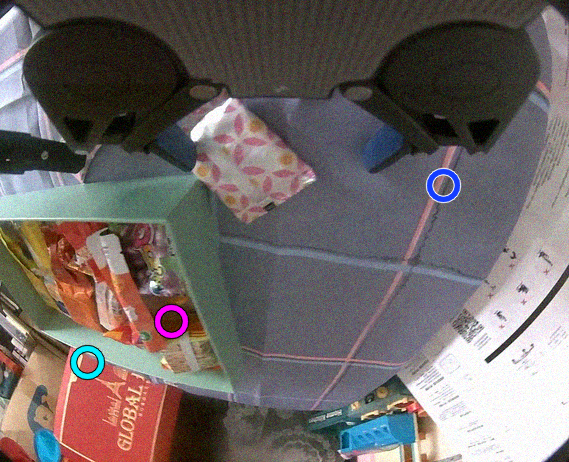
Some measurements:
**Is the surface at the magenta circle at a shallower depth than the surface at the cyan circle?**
yes

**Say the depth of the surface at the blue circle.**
It's 15.7 cm away.

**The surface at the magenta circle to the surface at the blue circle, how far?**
~26.7 cm

